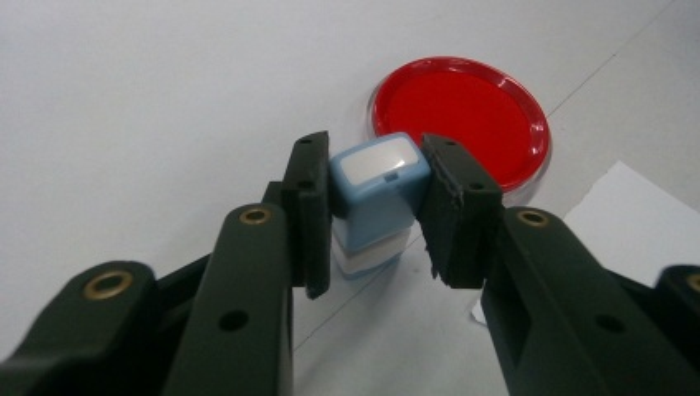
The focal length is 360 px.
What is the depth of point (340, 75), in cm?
18.3
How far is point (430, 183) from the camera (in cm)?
9.8
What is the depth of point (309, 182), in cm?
8.3
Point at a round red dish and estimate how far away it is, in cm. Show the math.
Position in the image: (446, 96)
Edges: (386, 79), (547, 151)
Span in the image = sqrt((547 - 386)**2 + (151 - 79)**2) = 176 px
Actual span ~ 7.4 cm
Depth = focal length * actual span / span in the image = 360 * 7.4 / 176 = 15.1 cm
